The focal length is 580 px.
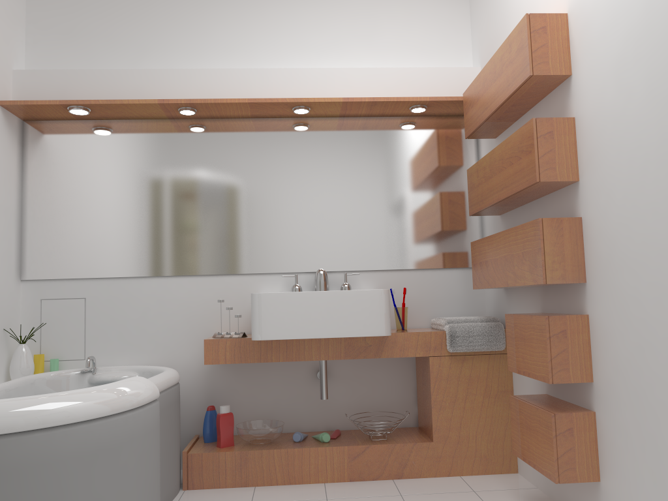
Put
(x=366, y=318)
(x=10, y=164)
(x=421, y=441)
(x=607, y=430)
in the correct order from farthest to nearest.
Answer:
(x=10, y=164) → (x=421, y=441) → (x=366, y=318) → (x=607, y=430)

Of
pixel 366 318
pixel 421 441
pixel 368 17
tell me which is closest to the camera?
pixel 366 318

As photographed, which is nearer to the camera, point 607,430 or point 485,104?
point 607,430

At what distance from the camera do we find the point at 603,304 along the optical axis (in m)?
2.02

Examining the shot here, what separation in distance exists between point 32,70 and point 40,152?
0.44 metres

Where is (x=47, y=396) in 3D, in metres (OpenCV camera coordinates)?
(-0.74, 0.38, 1.50)

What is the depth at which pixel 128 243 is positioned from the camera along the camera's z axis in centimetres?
319

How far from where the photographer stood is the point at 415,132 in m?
3.34

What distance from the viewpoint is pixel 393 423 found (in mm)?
3196

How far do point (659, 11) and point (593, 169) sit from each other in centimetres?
56

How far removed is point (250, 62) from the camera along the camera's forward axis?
3329 mm

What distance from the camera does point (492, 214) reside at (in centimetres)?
299

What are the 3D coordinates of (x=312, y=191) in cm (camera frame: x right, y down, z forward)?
(-12, -33, 328)

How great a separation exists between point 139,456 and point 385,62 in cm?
255

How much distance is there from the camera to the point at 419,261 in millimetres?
3276

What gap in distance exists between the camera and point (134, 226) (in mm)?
3198

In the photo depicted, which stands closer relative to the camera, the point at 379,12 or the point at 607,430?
the point at 607,430

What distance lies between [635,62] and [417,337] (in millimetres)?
1578

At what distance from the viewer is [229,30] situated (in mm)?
3339

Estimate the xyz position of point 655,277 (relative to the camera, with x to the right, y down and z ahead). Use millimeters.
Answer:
(956, 80, 1718)

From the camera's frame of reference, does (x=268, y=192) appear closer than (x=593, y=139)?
No

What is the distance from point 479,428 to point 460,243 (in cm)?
102

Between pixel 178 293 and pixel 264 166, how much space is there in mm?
855
